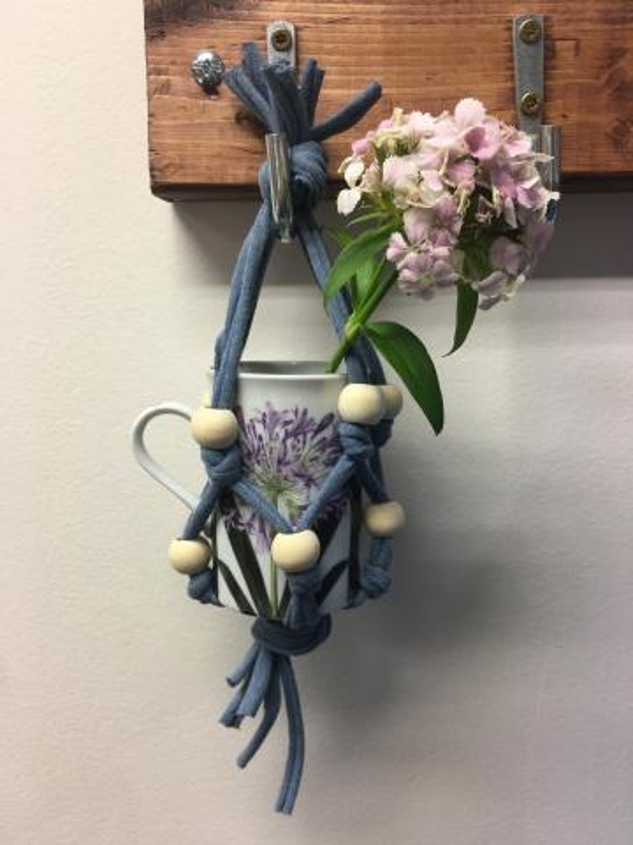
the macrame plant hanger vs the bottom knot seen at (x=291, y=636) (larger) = the macrame plant hanger
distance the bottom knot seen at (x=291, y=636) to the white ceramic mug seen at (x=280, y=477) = 3 inches
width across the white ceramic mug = 3 inches
